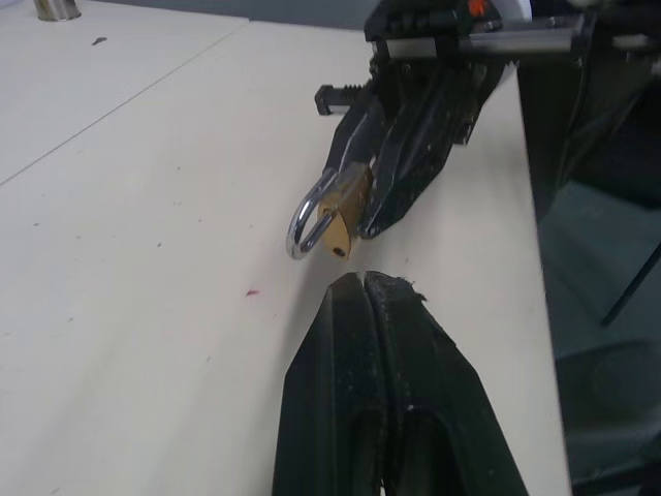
nearer to lens (the point at [10, 336] / the padlock at [343, 212]) = the padlock at [343, 212]
the point at [188, 214] depth from viewpoint = 10.4 in
camera-to-point at [527, 209] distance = 10.6 in
the point at [356, 118] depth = 6.1 in
the point at [410, 316] z-depth = 2.9 in
camera-to-point at [489, 307] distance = 8.4 in
estimated depth of the point at [620, 102] = 29.6 in
3D distance between the padlock at [343, 212] and the point at [489, 307] = 5.0 in
